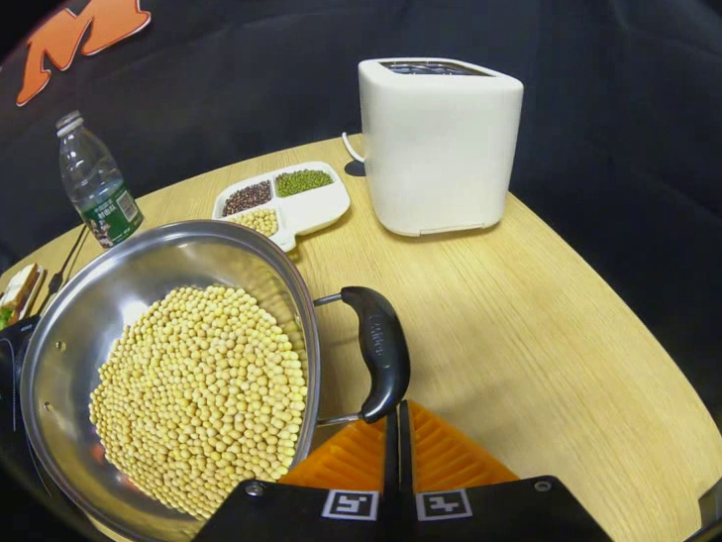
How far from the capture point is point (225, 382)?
193 millimetres

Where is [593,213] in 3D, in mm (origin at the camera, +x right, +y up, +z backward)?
(495, 141, -537)

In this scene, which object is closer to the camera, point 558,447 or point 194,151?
point 558,447

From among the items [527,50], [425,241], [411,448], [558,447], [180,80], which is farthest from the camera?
[527,50]

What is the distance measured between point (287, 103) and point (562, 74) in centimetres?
55.0

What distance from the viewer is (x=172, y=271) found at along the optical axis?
0.255 meters

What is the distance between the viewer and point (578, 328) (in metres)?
0.190

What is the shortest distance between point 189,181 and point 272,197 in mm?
239

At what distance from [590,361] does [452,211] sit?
0.173 metres

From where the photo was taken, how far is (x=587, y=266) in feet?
0.754

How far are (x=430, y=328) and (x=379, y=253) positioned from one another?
0.310ft

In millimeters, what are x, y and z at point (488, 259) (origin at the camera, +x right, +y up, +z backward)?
(108, 11, -254)

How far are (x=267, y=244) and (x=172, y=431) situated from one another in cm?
16.8

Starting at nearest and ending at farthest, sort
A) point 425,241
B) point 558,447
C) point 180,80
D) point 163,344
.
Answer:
point 558,447
point 163,344
point 425,241
point 180,80

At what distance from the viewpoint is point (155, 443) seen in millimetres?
158

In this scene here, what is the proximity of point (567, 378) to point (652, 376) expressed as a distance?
7.9 cm

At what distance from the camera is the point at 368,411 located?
0.120 m

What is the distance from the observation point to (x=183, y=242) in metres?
0.246

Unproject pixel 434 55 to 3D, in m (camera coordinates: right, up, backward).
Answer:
(0.131, 0.484, -0.479)

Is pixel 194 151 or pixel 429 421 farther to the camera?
pixel 194 151

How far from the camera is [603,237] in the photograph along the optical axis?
0.537 meters

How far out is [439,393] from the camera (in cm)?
17.7

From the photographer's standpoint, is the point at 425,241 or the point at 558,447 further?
the point at 425,241
